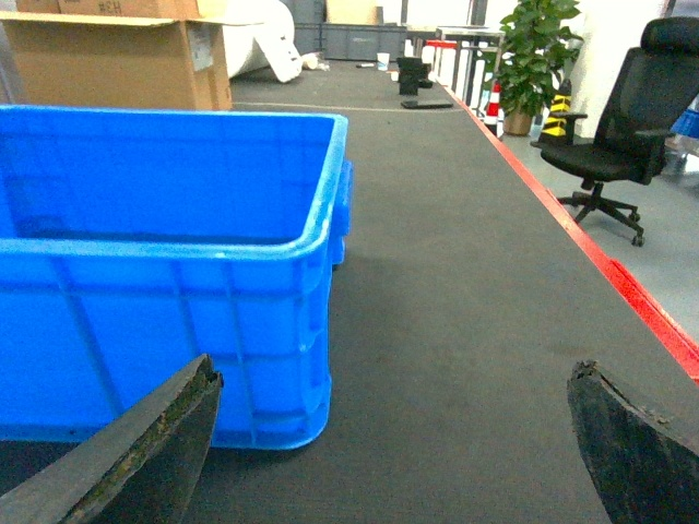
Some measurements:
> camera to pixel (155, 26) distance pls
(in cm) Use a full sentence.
The distance from the camera to pixel (155, 26) is 101.4 cm.
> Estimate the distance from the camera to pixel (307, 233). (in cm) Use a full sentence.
Pixel (307, 233) is at a depth of 24.8 cm.
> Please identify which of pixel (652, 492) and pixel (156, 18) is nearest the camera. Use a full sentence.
In this photo, of pixel (652, 492) and pixel (156, 18), the one closer to the camera is pixel (652, 492).
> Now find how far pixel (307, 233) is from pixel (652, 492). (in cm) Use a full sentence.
Taking depth into account, pixel (652, 492) and pixel (307, 233) are 19.9 cm apart.
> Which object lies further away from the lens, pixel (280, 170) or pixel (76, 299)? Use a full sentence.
In terms of distance to the camera, between pixel (280, 170) and pixel (76, 299) the larger belongs to pixel (280, 170).
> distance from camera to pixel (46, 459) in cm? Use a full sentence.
Judging by eye, pixel (46, 459) is 30.3 cm from the camera.
